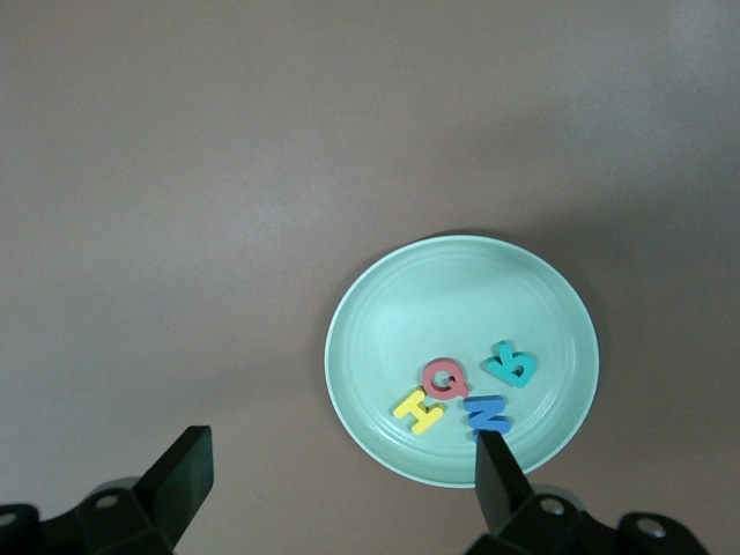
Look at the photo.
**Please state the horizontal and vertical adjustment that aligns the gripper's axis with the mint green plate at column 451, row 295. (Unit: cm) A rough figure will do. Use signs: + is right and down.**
7, -4

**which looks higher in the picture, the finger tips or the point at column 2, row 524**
the finger tips

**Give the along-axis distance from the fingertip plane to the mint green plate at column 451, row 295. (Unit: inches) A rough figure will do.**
7

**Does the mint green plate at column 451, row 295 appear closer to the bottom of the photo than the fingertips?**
no

